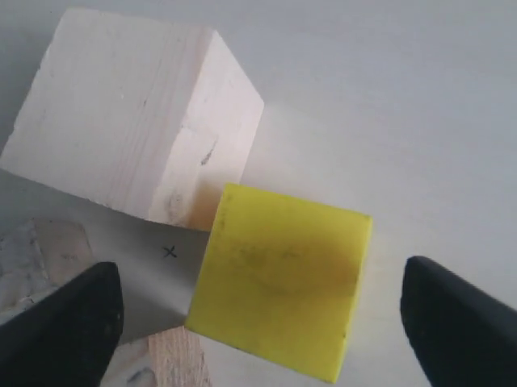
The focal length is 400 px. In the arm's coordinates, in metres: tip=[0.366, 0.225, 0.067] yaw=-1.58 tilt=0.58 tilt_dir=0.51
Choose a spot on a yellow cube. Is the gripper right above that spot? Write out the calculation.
Yellow cube: at (275, 296)
Spot straight below the gripper: (282, 280)
Gap right in the picture ≈ -0.002 m
Gap up in the picture ≈ -0.006 m
Picture right, in the arm's axes = (cos(yaw), sin(yaw)) = (cos(-1.58), sin(-1.58)) = (-0.009, -1.000)
Picture up, in the arm's axes = (-sin(yaw), cos(yaw)) = (1.000, -0.009)
Move = gap right × picture right + gap up × picture up = -0.002 × (-0.009, -1.000) + (-0.006) × (1.000, -0.009) = (-0.006, 0.002) m
Goal = tip + move = (0.366, 0.225) + (-0.006, 0.002) = (0.360, 0.227) m
Distance to move = √((-0.006)² + 0.002²) = 0.006 m
Lined up (within 0.02 m)? 0.006 < 0.02, so yes
